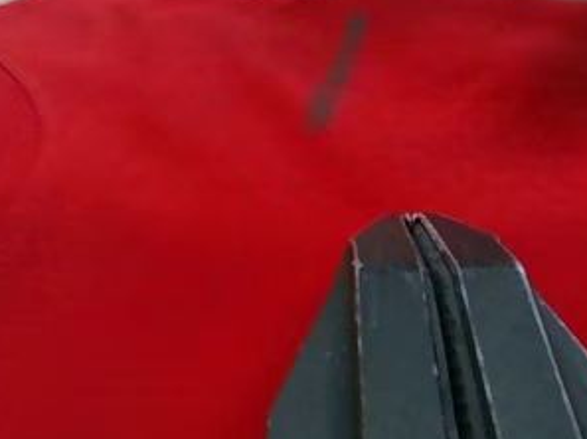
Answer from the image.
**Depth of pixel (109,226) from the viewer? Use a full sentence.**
The range from the camera to pixel (109,226) is 12.5 cm.

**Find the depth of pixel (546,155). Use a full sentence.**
Pixel (546,155) sits 13.1 cm from the camera.

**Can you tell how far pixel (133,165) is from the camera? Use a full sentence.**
The z-distance from the camera to pixel (133,165) is 13.5 cm.

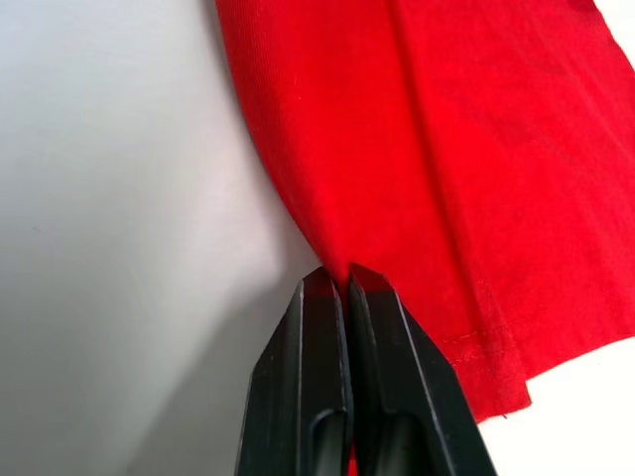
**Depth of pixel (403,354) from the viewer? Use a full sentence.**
The range from the camera to pixel (403,354) is 6.4 cm.

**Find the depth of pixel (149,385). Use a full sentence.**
Pixel (149,385) sits 7.9 cm from the camera.

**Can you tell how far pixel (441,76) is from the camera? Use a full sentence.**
The z-distance from the camera to pixel (441,76) is 13.4 cm.

